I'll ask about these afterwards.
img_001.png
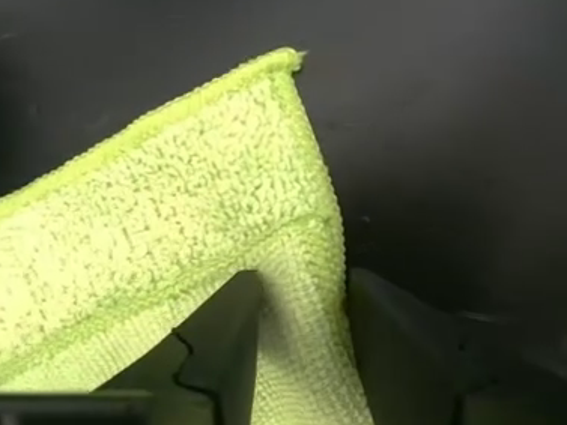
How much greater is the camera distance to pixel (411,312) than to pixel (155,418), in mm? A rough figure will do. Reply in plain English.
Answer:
My estimate is 48 millimeters.
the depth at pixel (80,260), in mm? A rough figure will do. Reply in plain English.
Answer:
It's 112 millimeters away.
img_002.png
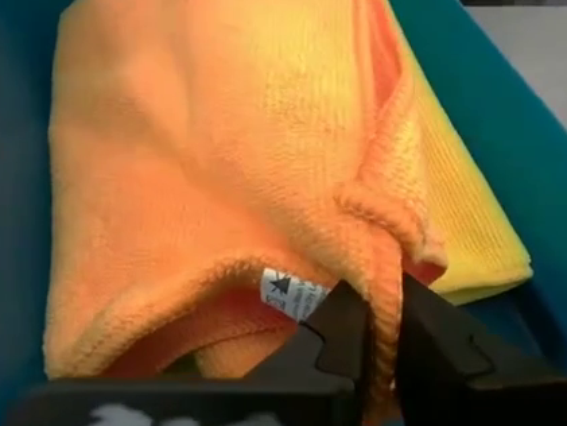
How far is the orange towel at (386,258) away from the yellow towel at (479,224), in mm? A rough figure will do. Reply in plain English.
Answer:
About 101 millimeters.
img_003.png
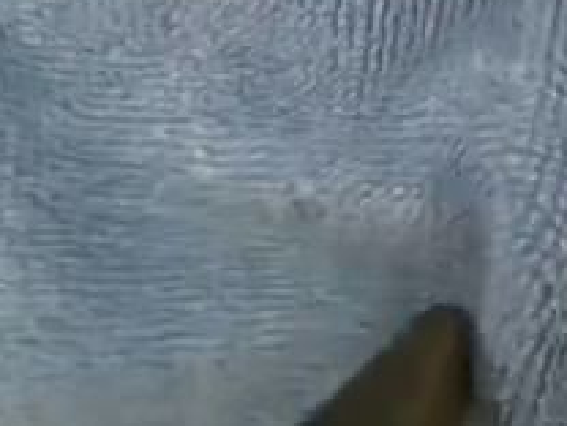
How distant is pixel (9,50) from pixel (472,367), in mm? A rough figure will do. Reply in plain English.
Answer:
Close to 65 millimeters.
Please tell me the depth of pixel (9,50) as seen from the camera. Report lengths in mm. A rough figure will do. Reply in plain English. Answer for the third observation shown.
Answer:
I'd estimate 111 millimeters.
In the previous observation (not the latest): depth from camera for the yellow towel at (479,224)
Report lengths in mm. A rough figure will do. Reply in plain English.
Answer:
It's 175 millimeters away.
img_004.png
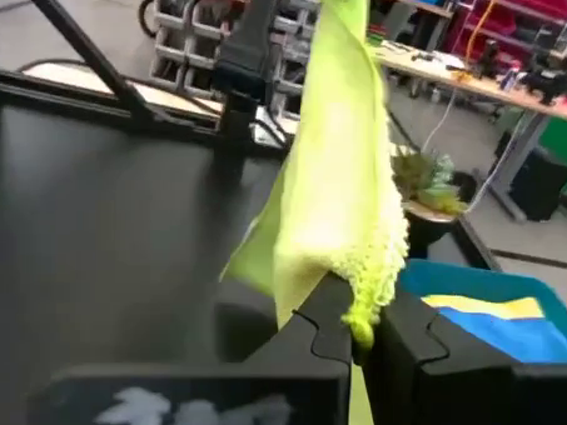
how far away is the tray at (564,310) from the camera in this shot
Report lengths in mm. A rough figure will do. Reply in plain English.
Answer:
Looks like 417 millimeters.
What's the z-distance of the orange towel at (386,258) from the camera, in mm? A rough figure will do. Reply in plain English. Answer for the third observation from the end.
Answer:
It's roughly 93 millimeters from the lens.
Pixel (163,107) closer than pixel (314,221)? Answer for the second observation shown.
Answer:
no
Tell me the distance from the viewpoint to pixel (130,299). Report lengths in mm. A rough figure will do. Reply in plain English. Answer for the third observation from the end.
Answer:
Approximately 111 millimeters.
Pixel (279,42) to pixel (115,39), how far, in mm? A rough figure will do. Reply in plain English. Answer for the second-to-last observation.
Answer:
Estimated: 20 millimeters.
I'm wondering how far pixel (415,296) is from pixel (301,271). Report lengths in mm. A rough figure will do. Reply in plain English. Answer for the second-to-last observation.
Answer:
approx 14 millimeters
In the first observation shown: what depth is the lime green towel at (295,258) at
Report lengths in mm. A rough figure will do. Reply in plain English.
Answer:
The depth is 107 millimeters.
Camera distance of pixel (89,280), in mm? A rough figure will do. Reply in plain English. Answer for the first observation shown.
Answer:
Pixel (89,280) sits about 112 millimeters away.
